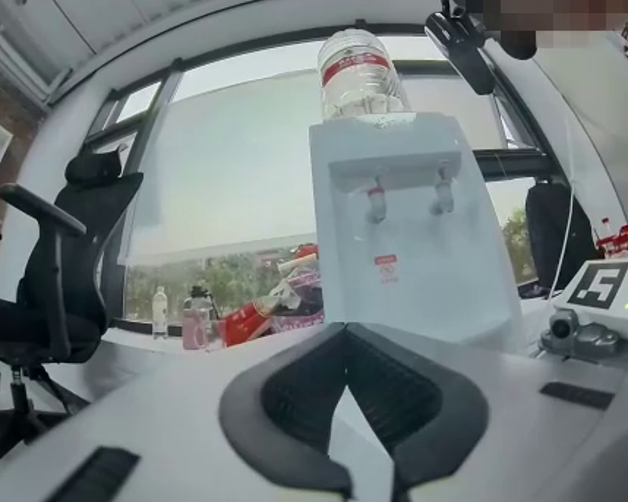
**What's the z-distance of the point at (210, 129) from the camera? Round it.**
123 cm

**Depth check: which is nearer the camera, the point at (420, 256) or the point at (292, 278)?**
the point at (420, 256)

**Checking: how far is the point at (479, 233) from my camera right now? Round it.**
30 cm

